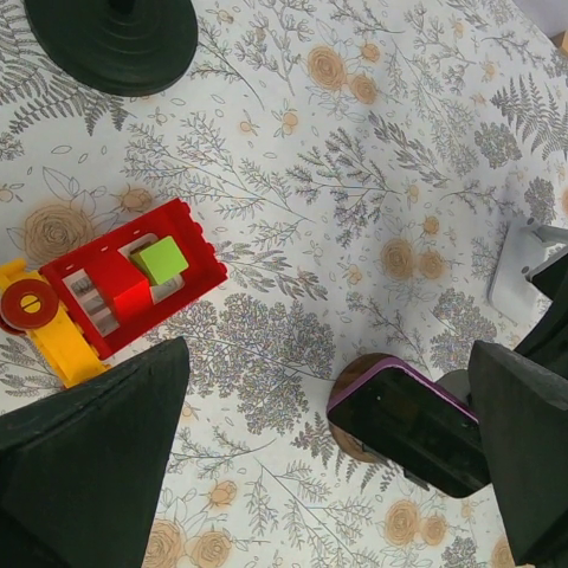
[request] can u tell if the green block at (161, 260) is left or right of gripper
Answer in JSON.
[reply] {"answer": "left"}
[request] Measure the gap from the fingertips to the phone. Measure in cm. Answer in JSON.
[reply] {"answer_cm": 21.5}
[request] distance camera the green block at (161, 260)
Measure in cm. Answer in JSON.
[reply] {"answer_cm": 33.2}
